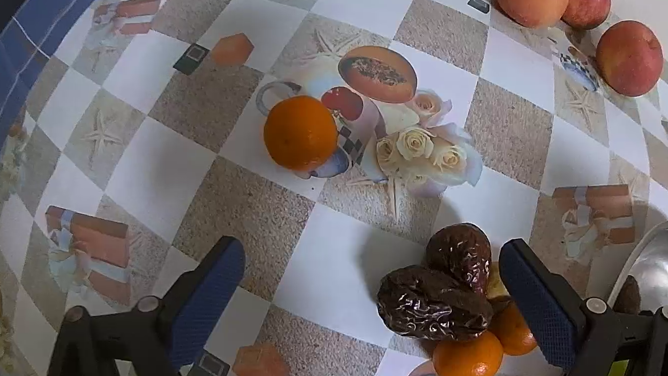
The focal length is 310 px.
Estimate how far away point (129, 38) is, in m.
0.19
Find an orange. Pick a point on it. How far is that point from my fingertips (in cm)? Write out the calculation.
Where the fingertips would meet: pixel (368, 228), depth ≈ 13.1 cm
Orange: pixel (301, 134), depth ≈ 14.5 cm
Forward = object depth - fingertip depth = 14.5 - 13.1 = 1.4 cm
Right of the fingertips ≈ -3.2 cm
Down from the fingertips ≈ -4.2 cm
Distance = sqrt(forward^2 + right^2 + down^2) = sqrt(1.4^2 + (-3.2)^2 + (-4.2)^2) = 5.5 cm
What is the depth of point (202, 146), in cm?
16.7
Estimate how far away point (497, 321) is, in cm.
13.3
